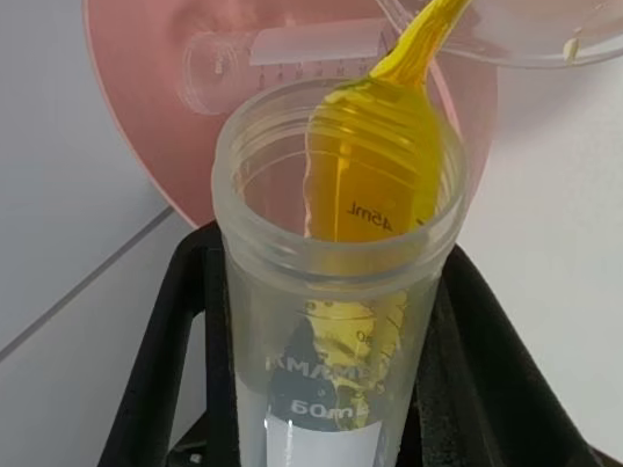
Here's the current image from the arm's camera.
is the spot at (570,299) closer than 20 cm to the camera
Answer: nope
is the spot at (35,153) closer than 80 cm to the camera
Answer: yep
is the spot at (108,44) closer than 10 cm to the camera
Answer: nope
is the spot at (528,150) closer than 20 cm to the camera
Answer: nope
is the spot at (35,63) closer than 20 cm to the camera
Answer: nope
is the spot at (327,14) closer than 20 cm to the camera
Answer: nope
